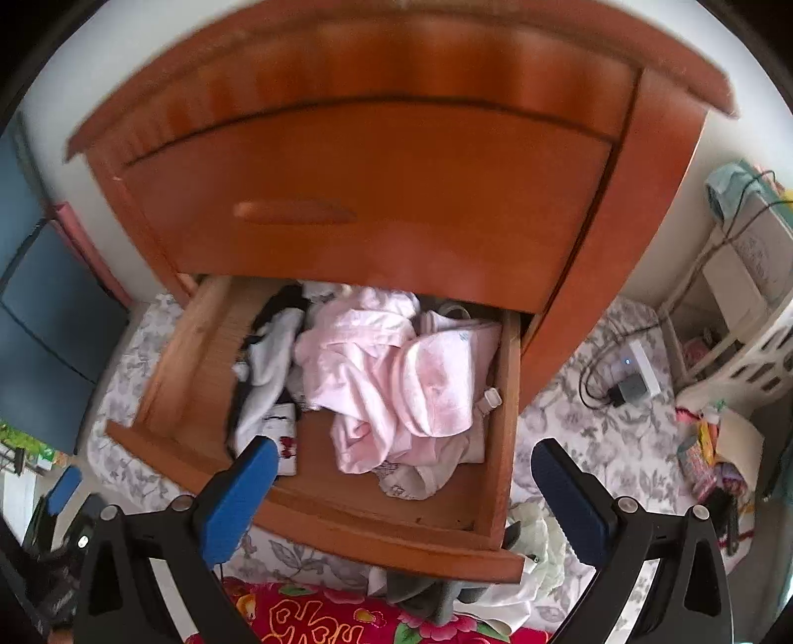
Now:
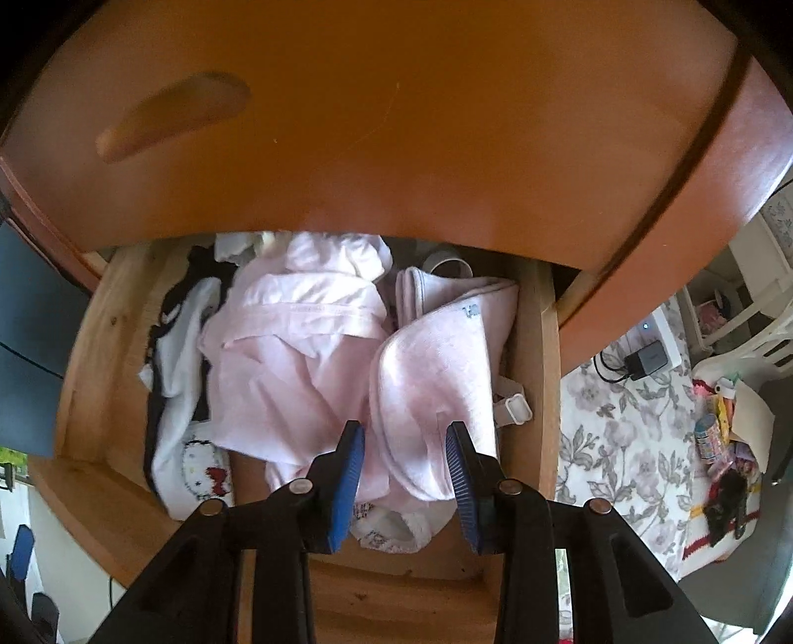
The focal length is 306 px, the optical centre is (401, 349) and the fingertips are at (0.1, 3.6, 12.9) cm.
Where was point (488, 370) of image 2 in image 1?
[473, 373]
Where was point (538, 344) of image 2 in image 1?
[507, 361]
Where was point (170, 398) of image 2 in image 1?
[259, 385]
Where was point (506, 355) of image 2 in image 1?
[492, 372]
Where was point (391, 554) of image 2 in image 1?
[406, 500]
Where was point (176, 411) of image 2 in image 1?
[264, 394]
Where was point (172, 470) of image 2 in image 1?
[252, 436]
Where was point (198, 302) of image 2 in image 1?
[288, 323]
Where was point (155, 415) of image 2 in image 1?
[241, 399]
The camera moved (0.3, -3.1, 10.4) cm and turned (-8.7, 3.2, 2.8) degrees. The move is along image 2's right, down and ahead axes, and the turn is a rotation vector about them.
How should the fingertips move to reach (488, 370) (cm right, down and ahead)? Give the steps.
Match in image 1: (473, 373)
Lens distortion: small
Without the rotation = (473, 373) rotated by (8.7, -3.2, -2.8) degrees = (455, 323)
Parallax in y = 323 − 370 = -47 px
Pixels from centre = 323 − 349 = -26 px
Depth = (focal length × move down − pixels from centre × move ahead) ÷ parallax = (306 × (-3.1) − (-26) × 10.4) ÷ (-47) = (-948.6 − (-270.4)) ÷ (-47) = -678.2 ÷ (-47) = 14.4 cm
Right of the camera ≈ 4.3 cm
Down from the camera ≈ 1.0 cm
Offset = (right, down, depth) − fingertips = (4.3, 1.0, 14.4) − (0.1, 3.6, 12.9) = (4.2, -2.6, 1.5) cm
Would closing now pinch that exact spot? no
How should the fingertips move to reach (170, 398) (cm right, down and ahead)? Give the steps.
Match in image 1: (259, 385)
Lens distortion: too large to triangulate
Depth by eye ≈ 15.2 cm
Right of the camera ≈ -14.7 cm
Down from the camera ≈ 3.1 cm
Offset = (right, down, depth) − fingertips = (-14.7, 3.1, 15.2) − (0.1, 3.6, 12.9) = (-14.8, -0.5, 2.3) cm
Would closing now pinch that exact spot? no
